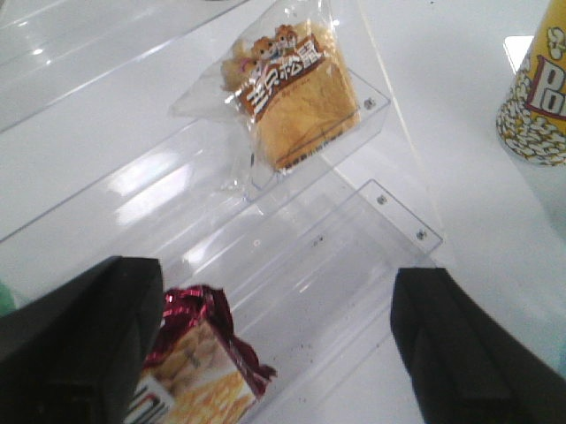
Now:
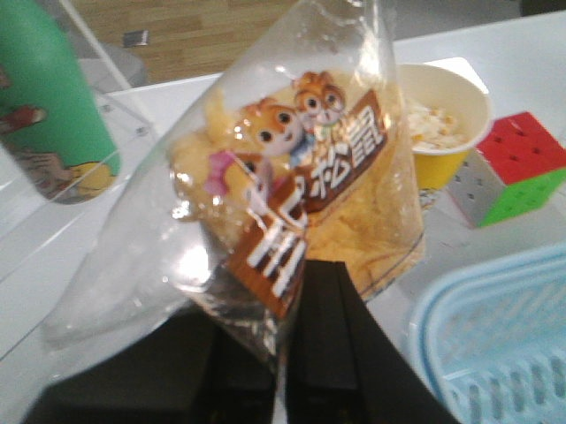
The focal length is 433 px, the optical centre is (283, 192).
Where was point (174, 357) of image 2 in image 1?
on the gripper
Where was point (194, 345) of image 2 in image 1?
on the gripper
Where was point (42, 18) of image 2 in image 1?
out of view
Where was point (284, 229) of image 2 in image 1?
moved
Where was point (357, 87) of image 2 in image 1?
moved
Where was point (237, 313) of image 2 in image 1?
moved
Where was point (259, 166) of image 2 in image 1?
moved
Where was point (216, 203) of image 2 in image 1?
moved
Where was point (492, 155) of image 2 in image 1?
out of view
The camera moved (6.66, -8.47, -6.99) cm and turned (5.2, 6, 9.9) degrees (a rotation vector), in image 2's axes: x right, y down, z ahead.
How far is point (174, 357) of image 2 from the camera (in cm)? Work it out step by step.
Match in image 1: it moves with the camera, so can't triangulate
Depth by eye ≈ 7.3 cm
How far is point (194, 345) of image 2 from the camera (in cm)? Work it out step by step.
Match in image 1: it moves with the camera, so can't triangulate
Depth by eye ≈ 7.6 cm
